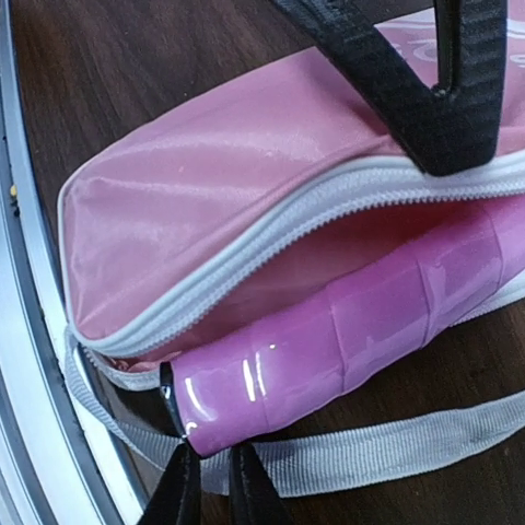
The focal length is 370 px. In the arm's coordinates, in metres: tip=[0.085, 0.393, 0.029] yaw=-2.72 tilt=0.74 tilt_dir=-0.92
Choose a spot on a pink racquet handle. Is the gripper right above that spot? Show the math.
Pink racquet handle: pixel (346, 328)
Going straight down, the gripper lands at: (214, 459)
Error right in the picture ≈ 0.034 m
Error up in the picture ≈ 0.033 m
Picture right, in the arm's axes = (cos(yaw), sin(yaw)) = (cos(-2.72), sin(-2.72)) = (-0.912, -0.409)
Picture up, in the arm's axes = (-sin(yaw), cos(yaw)) = (0.409, -0.912)
Move = error right * picture right + error up * picture up = 0.034 * (-0.912, -0.409) + 0.033 * (0.409, -0.912) = (-0.018, -0.044) m
Goal = tip + move = (0.085, 0.393) + (-0.018, -0.044) = (0.067, 0.349) m
Length of the move = sqrt((-0.018)^2 + (-0.044)^2) = 0.048 m
Lined up (within 0.02 m)? 0.048 >= 0.02, so no
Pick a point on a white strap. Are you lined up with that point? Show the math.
White strap: pixel (378, 443)
Going straight down, the gripper lands at: (214, 459)
Error right in the picture ≈ 0.048 m
Error up in the picture ≈ -0.002 m
Picture right, in the arm's axes = (cos(yaw), sin(yaw)) = (cos(-2.72), sin(-2.72)) = (-0.912, -0.409)
Picture up, in the arm's axes = (-sin(yaw), cos(yaw)) = (0.409, -0.912)
Move = error right * picture right + error up * picture up = 0.048 * (-0.912, -0.409) + (-0.002) * (0.409, -0.912) = (-0.045, -0.018) m
Goal = tip + move = (0.085, 0.393) + (-0.045, -0.018) = (0.040, 0.375) m
Length of the move = sqrt((-0.045)^2 + (-0.018)^2) = 0.048 m
Lined up (within 0.02 m)? 0.048 >= 0.02, so no
